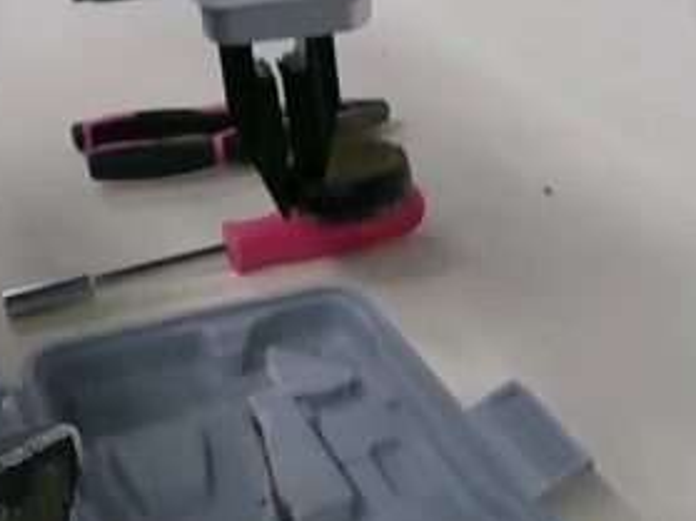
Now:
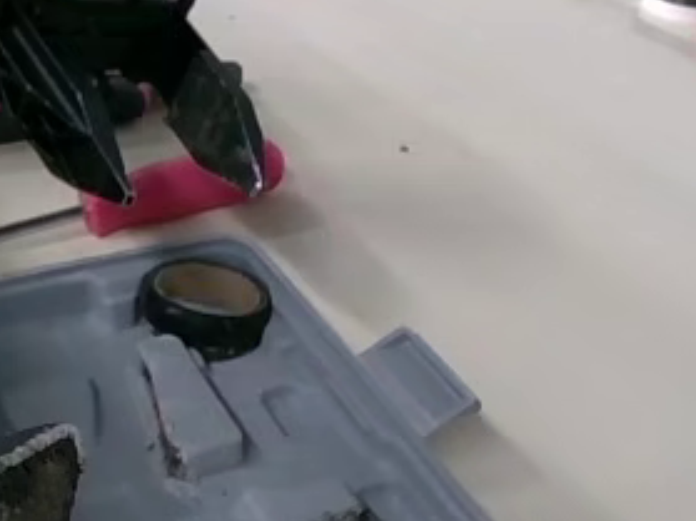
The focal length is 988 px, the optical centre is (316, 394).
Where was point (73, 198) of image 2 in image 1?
[218, 235]
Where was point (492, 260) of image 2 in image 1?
[631, 317]
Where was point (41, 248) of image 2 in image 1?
[186, 281]
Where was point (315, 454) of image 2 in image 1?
[435, 515]
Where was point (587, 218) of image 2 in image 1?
out of view
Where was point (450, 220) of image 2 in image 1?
[590, 272]
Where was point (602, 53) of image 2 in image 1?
out of view
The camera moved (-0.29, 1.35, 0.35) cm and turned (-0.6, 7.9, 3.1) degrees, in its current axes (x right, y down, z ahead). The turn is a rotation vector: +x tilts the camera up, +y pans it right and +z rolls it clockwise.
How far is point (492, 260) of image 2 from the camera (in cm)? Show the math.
In image 1: (631, 317)
Lens distortion: small
Without the rotation = (631, 317) rotated by (0.6, -7.9, -3.1) degrees = (482, 297)
Shift in y = 297 - 260 = 37 px
Pixels from centre = 297 - 394 = -97 px
Depth = (focal length · move down - pixels from centre · move ahead) / shift = (988 · 1.35 - (-97) · 0.35) / 37 = (1333.8 - (-33.95)) / 37 = 1367.75 / 37 = 37.0 cm
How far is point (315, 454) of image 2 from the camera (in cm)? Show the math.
In image 1: (435, 515)
Lens distortion: small
Without the rotation = (435, 515) rotated by (0.6, -7.9, -3.1) degrees = (304, 501)
Shift in y = 501 - 454 = 47 px
Pixels from centre = 501 - 394 = 107 px
Depth = (focal length · move down - pixels from centre · move ahead) / shift = (988 · 1.35 - 107 · 0.35) / 47 = (1333.8 - 37.45) / 47 = 1296.35 / 47 = 27.6 cm
